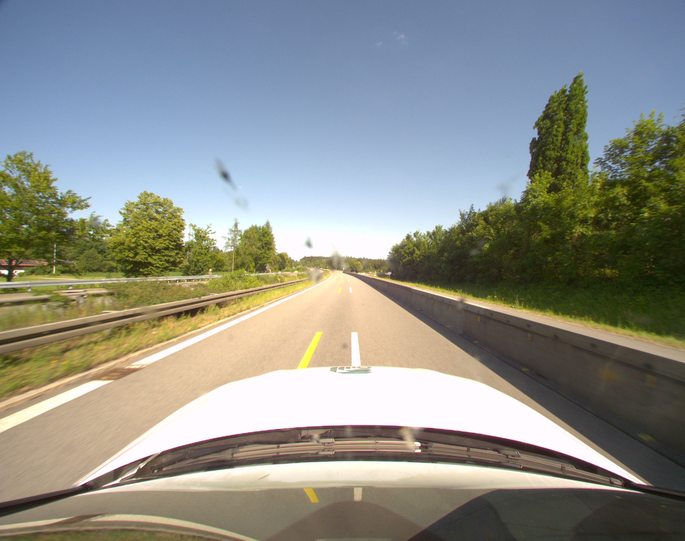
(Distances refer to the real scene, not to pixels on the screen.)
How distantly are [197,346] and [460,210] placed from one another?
29.4 meters

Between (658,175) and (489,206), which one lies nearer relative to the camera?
(658,175)

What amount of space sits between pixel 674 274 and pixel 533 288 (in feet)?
20.4

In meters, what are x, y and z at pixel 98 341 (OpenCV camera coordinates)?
(-4.62, 1.34, 4.75)

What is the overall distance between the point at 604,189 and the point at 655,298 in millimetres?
6010

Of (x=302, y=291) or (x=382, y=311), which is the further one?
(x=302, y=291)

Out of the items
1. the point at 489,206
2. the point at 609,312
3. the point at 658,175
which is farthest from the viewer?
the point at 489,206

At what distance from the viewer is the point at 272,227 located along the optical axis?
71.4 meters

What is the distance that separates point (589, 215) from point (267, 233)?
185ft

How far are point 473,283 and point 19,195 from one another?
34386mm

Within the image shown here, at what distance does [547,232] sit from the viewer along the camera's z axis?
14.6 m

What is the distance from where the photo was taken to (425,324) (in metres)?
7.21

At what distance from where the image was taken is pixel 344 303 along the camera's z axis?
1204 cm

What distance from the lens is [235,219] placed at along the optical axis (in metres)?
48.0

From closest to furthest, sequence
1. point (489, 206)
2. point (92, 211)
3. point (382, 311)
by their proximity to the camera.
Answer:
point (382, 311) → point (92, 211) → point (489, 206)

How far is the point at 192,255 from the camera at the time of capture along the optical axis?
34.8m

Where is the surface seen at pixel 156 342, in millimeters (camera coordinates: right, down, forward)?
(-4005, 1520, 5392)

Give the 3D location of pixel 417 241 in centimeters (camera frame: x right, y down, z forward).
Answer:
(1266, -477, 4585)

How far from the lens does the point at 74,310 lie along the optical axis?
17.1ft

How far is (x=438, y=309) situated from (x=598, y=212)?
11.1 meters

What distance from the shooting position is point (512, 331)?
4.22 meters

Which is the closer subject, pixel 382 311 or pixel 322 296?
pixel 382 311

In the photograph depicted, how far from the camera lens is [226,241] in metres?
46.0
